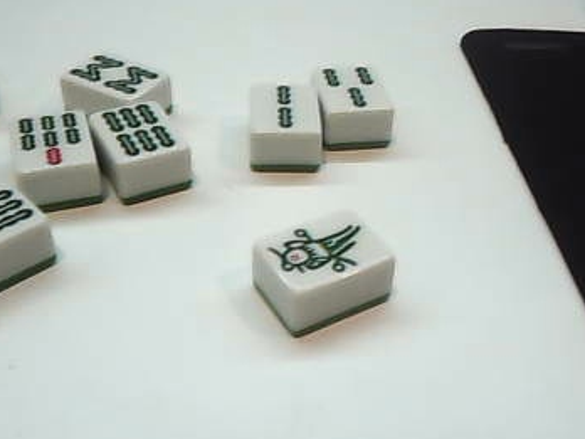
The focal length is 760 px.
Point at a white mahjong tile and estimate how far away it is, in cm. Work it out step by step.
Position in the image: (323, 269)
Opposite edges: (263, 295), (384, 244)
Apparent span = √((384 - 263)² + (295 - 244)²) = 131 px
Physical span ≈ 4.8 cm
Distance from the camera = focal length · physical span / apparent span = 760 · 4.8 / 131 = 27.8 cm
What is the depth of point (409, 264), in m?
0.303
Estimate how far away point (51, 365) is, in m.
0.257
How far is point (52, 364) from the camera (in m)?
0.258
